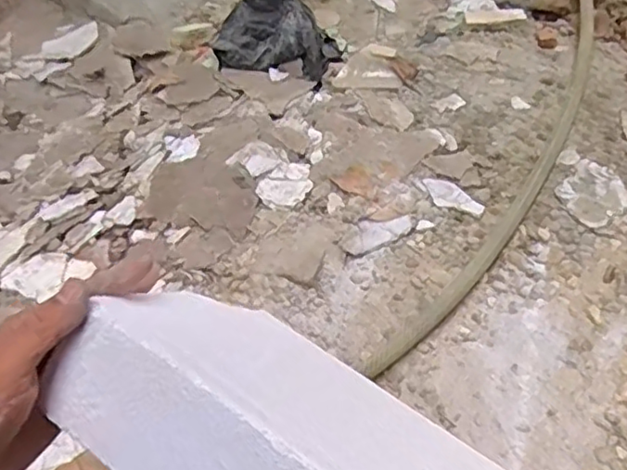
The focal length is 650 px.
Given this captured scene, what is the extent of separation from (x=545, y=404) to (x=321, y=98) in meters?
0.538

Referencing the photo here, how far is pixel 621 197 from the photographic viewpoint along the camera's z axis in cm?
80.7

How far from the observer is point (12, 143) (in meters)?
1.059

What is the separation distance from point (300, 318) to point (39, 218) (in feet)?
1.295

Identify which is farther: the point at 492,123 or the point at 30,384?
the point at 492,123

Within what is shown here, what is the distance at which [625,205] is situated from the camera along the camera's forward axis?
0.800 m

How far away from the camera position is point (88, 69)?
3.887 feet

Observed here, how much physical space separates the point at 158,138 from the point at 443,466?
27.75 inches

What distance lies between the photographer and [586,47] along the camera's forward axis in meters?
0.997

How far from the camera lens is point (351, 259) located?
0.767 m

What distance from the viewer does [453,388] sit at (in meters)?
0.648

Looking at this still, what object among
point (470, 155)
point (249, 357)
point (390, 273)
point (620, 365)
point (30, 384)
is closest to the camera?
point (30, 384)

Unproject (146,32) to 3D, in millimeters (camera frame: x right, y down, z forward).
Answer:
(-321, -387, 1241)

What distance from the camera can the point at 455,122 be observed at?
0.917 m

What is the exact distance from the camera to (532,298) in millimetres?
718

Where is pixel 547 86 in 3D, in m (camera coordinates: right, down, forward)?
(0.347, -0.220, 0.953)

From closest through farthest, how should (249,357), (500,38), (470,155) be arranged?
(249,357) < (470,155) < (500,38)

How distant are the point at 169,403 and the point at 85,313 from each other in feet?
0.240

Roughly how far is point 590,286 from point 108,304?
54.3 centimetres

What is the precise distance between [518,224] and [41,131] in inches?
30.82

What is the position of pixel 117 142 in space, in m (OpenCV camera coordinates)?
(-0.298, -0.141, 0.989)

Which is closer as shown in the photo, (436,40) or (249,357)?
(249,357)

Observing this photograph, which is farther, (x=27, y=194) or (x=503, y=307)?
(x=27, y=194)
